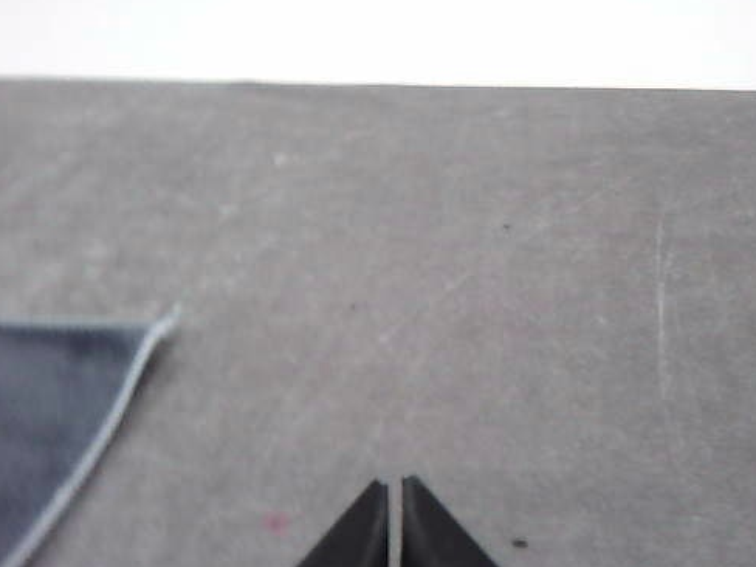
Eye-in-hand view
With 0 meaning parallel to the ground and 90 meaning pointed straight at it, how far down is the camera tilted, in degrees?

32°.

